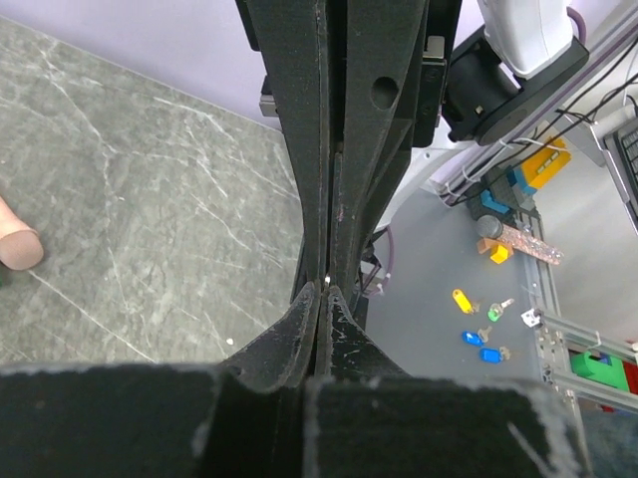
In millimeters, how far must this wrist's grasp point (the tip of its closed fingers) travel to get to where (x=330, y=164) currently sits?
43

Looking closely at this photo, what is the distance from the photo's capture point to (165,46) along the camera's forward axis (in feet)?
2.53

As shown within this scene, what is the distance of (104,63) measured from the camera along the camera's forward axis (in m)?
0.76

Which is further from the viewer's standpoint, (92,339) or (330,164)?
(92,339)

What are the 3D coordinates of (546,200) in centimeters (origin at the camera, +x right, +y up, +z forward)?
(69.1, 11.6, 126.4)

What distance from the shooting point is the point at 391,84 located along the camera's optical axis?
5.05 inches

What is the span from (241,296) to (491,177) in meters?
0.59

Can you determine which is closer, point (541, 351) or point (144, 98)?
point (144, 98)

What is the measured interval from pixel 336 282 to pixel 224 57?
725 mm

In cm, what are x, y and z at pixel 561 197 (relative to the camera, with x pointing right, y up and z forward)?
(72.1, 12.3, 123.4)

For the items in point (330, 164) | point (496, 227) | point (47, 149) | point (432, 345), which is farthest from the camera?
point (496, 227)

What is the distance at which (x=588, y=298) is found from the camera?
159.9 centimetres

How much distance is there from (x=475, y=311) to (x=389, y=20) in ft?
2.51

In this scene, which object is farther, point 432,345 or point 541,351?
point 541,351

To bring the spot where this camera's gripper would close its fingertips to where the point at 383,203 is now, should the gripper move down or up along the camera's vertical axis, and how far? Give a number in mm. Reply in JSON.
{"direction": "up", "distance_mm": 33}

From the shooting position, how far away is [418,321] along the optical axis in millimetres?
738

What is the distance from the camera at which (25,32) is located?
729 millimetres

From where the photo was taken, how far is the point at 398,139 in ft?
0.54

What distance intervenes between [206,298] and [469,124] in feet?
1.36

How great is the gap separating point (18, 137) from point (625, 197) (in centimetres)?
86.1

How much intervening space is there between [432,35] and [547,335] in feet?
2.80

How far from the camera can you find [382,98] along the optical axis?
13.1 centimetres

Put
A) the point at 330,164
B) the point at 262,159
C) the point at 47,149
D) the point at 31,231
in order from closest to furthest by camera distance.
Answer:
the point at 330,164 < the point at 31,231 < the point at 47,149 < the point at 262,159

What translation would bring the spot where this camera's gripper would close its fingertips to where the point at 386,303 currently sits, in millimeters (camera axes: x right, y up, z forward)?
(114, -91, 581)

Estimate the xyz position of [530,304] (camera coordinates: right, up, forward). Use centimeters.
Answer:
(44.4, -13.7, 87.3)

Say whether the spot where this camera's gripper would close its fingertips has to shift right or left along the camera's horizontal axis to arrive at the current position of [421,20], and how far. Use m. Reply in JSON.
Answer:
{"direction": "right", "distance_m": 0.027}

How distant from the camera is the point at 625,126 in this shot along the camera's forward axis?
598 millimetres
